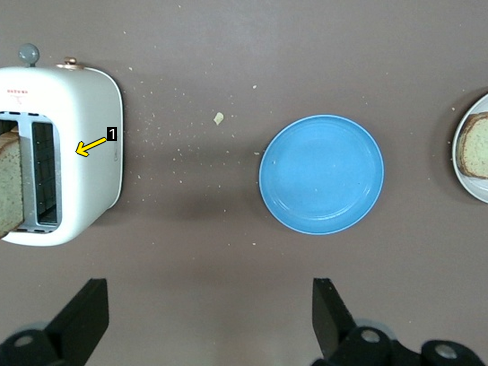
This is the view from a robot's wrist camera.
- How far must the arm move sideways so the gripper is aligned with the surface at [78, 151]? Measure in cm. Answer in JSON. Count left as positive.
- {"left_cm": 17.6}
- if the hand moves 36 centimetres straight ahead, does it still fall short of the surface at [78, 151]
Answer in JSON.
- {"estimate": false}
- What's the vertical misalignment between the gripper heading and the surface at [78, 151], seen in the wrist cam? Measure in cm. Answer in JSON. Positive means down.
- {"down_cm": -4.4}
